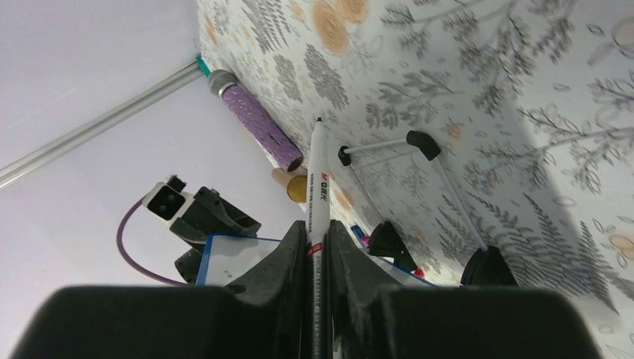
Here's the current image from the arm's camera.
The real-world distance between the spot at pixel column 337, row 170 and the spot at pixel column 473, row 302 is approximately 15.1 in.
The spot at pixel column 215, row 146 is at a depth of 34.3 in.
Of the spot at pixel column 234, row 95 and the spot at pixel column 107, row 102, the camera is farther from the spot at pixel column 107, row 102.
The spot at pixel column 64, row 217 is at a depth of 30.0 in.
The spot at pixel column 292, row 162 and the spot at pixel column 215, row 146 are 17.4 in apart.
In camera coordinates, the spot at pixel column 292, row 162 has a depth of 19.9 in.
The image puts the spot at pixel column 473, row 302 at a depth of 1.3 in.
